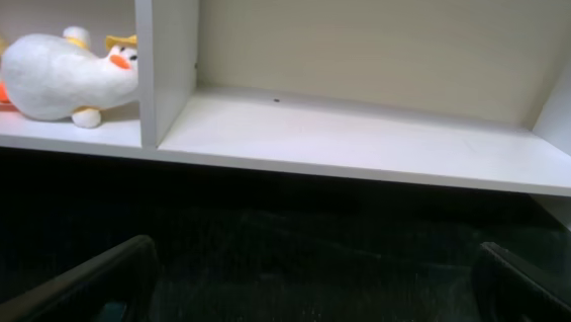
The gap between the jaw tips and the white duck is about 30.6 centimetres.
